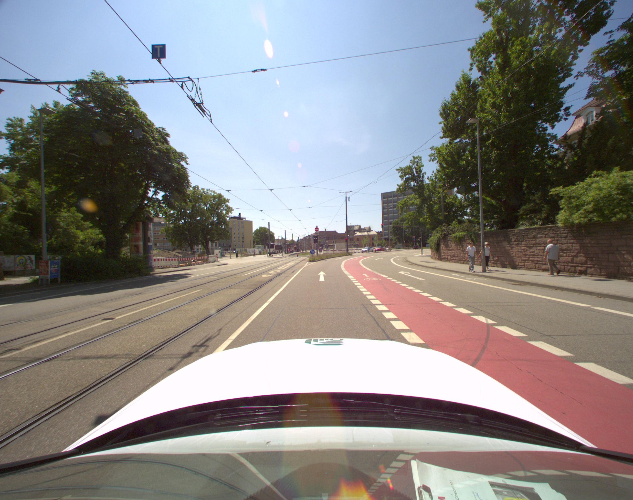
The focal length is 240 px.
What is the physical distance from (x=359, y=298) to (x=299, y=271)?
9496mm

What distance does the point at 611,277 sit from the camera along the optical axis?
30.7ft

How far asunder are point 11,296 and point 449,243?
27182 millimetres

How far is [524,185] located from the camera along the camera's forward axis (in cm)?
1630

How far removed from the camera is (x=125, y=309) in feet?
22.4

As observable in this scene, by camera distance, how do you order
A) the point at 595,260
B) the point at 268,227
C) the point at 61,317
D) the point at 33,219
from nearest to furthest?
the point at 61,317 → the point at 595,260 → the point at 33,219 → the point at 268,227

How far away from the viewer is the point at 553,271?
11.0 meters

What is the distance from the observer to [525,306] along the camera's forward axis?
610cm

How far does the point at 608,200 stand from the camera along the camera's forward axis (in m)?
9.45

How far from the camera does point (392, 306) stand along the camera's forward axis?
20.8ft

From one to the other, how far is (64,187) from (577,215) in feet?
87.7

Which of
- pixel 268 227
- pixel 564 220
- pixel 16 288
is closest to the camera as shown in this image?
pixel 564 220

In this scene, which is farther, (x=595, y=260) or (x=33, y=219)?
(x=33, y=219)

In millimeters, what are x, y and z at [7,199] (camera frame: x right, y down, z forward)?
(-21760, -3404, 16468)

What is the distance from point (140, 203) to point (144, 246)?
3.38m

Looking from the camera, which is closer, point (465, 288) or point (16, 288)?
point (465, 288)

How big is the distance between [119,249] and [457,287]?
20.0 meters

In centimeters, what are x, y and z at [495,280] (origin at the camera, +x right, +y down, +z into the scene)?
(828, 148, 1122)

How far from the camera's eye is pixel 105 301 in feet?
26.5

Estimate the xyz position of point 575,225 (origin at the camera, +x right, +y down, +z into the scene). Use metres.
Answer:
(11.41, -1.01, 10.60)

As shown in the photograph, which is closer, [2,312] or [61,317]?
[61,317]

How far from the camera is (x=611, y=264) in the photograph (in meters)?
9.36

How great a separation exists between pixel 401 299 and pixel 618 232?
938 cm
